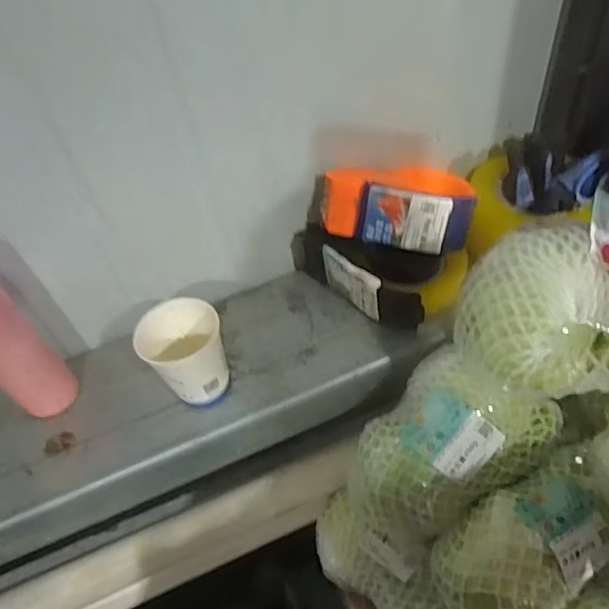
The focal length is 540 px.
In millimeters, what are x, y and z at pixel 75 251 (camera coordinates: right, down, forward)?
(-210, -46, 524)

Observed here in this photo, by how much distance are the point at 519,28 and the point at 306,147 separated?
22.4 cm

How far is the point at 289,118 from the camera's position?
54.2cm

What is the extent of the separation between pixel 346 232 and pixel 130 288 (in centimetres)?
22.6

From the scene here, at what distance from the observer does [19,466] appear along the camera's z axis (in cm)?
49.3

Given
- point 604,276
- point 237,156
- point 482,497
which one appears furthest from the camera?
point 237,156

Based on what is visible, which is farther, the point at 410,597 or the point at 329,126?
the point at 329,126

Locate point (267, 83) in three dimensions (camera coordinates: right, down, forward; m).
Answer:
(-0.031, -0.196, 0.516)

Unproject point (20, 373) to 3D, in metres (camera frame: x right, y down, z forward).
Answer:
(-0.245, 0.063, 0.481)

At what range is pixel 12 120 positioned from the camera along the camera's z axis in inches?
16.91

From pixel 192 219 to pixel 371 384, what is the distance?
0.776ft

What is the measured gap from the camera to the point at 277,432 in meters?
0.53

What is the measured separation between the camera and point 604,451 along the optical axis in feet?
1.29

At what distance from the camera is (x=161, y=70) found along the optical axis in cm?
44.8

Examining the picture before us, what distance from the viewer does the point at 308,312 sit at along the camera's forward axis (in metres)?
0.58

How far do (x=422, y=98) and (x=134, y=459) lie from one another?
453 mm

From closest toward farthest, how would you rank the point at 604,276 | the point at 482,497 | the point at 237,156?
the point at 604,276 < the point at 482,497 < the point at 237,156

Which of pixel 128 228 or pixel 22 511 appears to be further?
pixel 128 228

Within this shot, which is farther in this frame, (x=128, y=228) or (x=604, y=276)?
(x=128, y=228)

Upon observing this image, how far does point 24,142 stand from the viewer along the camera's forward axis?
446mm

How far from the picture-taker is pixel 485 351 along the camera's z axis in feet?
1.38

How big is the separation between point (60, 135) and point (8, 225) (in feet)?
0.29

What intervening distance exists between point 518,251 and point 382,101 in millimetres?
238
